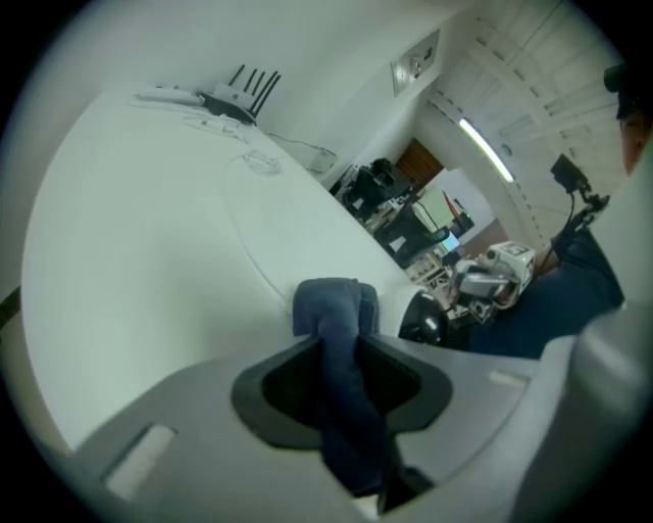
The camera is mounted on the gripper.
camera range to the surface at (353, 322) (centimeters)	10.4
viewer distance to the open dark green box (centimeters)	not in frame
camera-to-surface at (379, 216) distance (centimeters)	181.9
cloth visible	yep
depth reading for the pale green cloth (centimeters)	pale green cloth not visible
